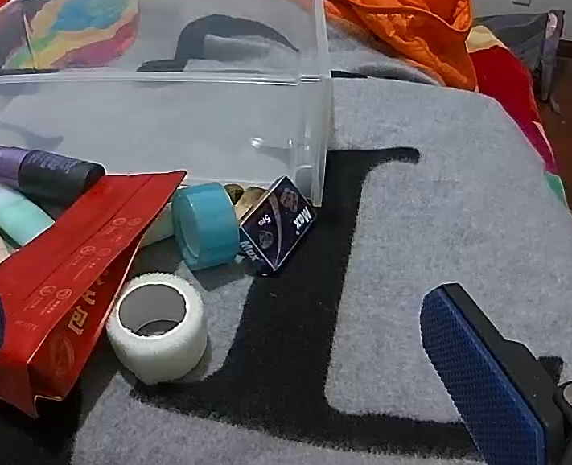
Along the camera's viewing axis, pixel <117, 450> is 6.4 inches out.
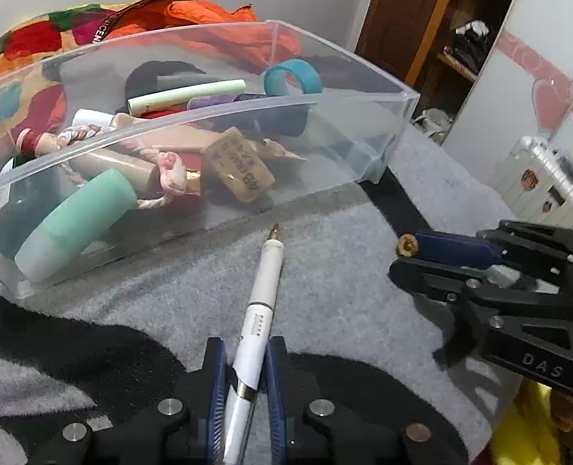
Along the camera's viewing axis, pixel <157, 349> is 4.6 inches out.
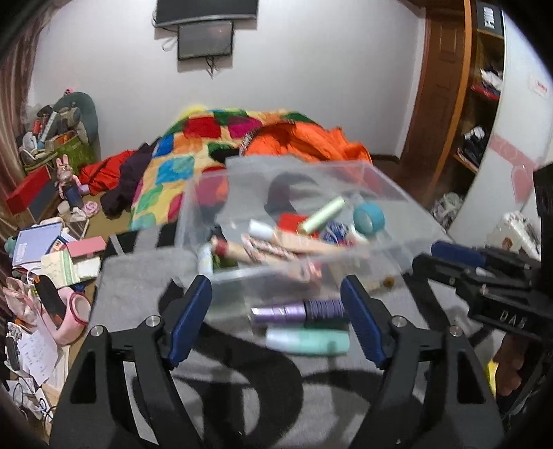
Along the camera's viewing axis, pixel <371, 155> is 85.5 inches out.
